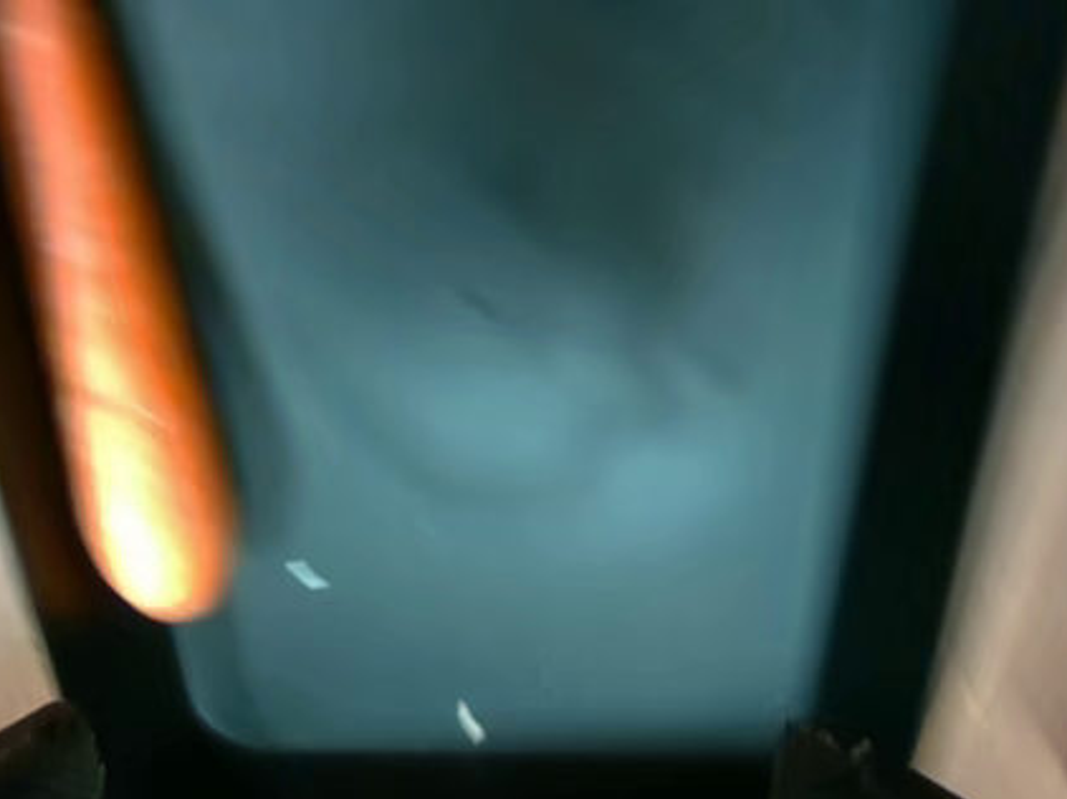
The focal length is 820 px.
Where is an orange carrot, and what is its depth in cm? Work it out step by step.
Pixel: (107, 329)
Edge pixels: (40, 320), (176, 290)
Span in the image = sqrt((176 - 40)**2 + (320 - 290)**2) = 139 px
True span ~ 3.0 cm
Distance = focal length * true span / span in the image = 820 * 3.0 / 139 = 17.7 cm
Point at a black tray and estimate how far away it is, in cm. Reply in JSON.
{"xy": [916, 380], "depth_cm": 17.4}
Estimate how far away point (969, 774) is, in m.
0.227
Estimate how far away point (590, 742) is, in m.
0.223
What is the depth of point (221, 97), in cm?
15.8
